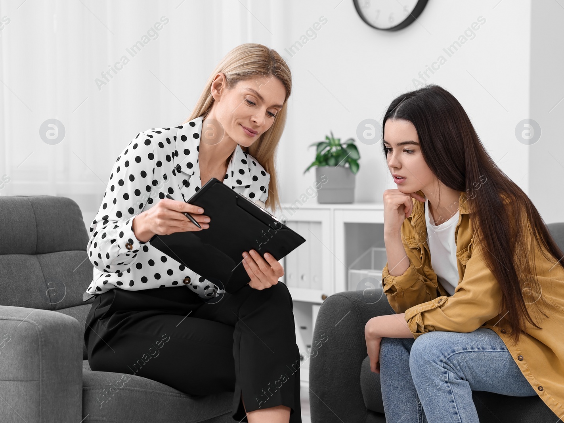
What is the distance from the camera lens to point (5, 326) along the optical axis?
114 centimetres

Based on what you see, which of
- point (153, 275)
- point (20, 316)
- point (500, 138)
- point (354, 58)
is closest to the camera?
point (20, 316)

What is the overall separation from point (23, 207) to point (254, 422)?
97cm

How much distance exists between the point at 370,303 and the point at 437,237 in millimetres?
280

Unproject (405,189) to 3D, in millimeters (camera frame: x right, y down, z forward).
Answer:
(297, -52, 1362)

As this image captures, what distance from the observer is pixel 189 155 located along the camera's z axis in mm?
1431

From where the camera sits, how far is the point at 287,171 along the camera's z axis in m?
3.17

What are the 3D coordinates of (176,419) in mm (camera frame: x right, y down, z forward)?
(-230, 452, 1242)

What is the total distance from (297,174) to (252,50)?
5.75ft

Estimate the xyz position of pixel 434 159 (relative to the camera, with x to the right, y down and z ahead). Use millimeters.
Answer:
(349, -120, 1300)

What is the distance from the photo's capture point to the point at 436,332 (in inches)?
48.6

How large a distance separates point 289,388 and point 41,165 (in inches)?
53.7

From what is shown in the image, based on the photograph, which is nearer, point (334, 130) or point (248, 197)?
point (248, 197)

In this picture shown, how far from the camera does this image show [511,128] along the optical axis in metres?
2.36

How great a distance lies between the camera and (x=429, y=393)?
1184 millimetres

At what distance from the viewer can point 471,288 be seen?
47.0 inches

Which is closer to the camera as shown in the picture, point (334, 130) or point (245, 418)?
point (245, 418)

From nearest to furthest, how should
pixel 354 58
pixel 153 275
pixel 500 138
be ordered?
pixel 153 275 < pixel 500 138 < pixel 354 58

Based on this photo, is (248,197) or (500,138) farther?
(500,138)

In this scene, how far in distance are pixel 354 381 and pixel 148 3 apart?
5.99ft

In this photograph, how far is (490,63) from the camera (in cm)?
243

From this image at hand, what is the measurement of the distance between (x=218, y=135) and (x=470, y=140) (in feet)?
2.03

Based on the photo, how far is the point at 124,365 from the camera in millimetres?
1271
